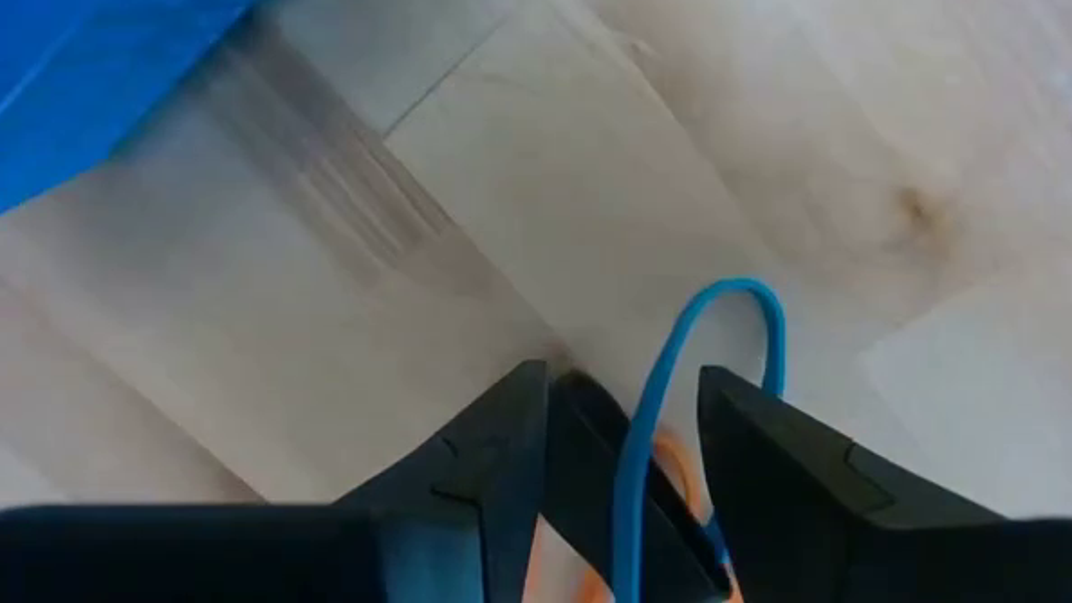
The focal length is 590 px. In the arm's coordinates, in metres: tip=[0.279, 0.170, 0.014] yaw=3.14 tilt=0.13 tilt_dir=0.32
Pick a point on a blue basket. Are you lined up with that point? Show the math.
Blue basket: pixel (110, 20)
Where the gripper would land: (634, 332)
Offset right in the image ≈ -0.060 m
Offset up in the image ≈ 0.062 m
Image right, in the arm's axes = (cos(yaw), sin(yaw)) = (cos(3.14), sin(3.14)) = (-1.000, 0.002)
Image up, in the arm's axes = (-sin(yaw), cos(yaw)) = (-0.002, -1.000)
Move = offset right · image right + offset up · image up = -0.060 · (-1.000, 0.002) + 0.062 · (-0.002, -1.000) = (0.060, -0.062) m
Goal = tip + move = (0.279, 0.170) + (0.060, -0.062) = (0.339, 0.108) m
Distance to move = √(0.060² + (-0.062)²) = 0.086 m
Lined up (within 0.02 m)? 0.086 ≥ 0.02, so no
